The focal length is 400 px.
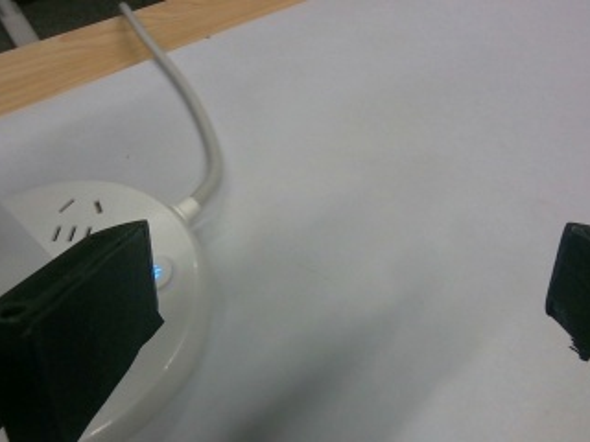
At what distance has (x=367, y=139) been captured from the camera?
246mm

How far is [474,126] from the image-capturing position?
25.7 cm

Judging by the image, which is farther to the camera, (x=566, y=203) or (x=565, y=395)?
(x=566, y=203)

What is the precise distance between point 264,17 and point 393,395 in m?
0.281

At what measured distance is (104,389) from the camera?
72mm

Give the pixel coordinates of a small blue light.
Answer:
(161, 271)

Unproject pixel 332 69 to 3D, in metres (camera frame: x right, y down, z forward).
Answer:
(0.027, -0.108, 0.282)

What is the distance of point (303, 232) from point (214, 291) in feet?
0.175

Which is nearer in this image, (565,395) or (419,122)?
(565,395)

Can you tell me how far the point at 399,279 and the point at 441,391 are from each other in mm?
54

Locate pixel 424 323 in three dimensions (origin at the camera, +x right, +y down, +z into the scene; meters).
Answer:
(0.061, 0.048, 0.184)

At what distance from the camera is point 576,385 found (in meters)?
0.170

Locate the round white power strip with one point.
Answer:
(120, 216)

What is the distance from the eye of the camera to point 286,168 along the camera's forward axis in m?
0.231

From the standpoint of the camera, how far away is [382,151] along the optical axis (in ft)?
0.791

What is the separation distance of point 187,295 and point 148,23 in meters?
0.266

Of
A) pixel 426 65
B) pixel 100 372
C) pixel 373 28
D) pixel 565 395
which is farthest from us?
pixel 373 28

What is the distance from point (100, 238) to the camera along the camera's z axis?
79mm

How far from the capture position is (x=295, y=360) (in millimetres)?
173
